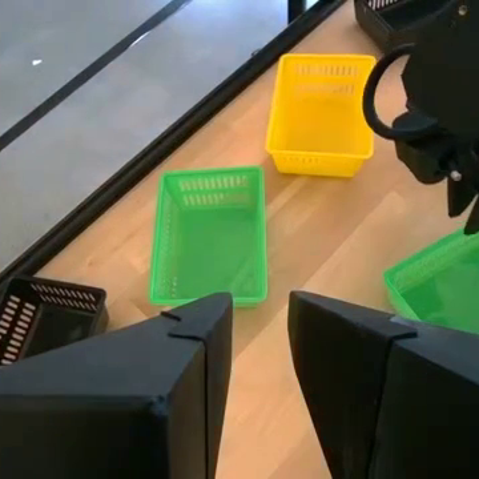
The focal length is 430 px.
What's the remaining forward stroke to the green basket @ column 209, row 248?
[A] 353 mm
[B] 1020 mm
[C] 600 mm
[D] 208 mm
A

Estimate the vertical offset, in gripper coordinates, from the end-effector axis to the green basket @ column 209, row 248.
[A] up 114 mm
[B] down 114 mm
B

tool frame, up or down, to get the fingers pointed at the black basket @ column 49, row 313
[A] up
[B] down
B

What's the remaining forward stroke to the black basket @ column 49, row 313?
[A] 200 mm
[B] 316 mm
B

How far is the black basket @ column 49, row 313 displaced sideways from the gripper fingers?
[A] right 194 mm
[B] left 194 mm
B

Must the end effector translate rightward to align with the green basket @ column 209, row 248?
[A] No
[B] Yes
A

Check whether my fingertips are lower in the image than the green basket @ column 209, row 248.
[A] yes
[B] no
A

